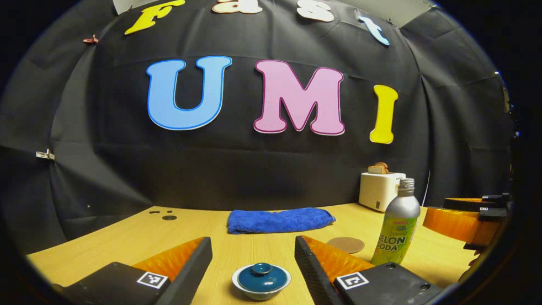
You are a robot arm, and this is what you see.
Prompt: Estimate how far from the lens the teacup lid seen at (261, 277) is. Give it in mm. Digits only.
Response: 169

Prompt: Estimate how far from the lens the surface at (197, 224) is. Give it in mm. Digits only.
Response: 494

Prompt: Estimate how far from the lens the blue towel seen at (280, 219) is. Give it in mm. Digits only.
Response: 516

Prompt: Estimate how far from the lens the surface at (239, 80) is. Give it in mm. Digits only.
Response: 594

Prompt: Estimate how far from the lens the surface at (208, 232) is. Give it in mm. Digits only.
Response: 438

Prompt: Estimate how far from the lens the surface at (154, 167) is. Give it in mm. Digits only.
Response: 572

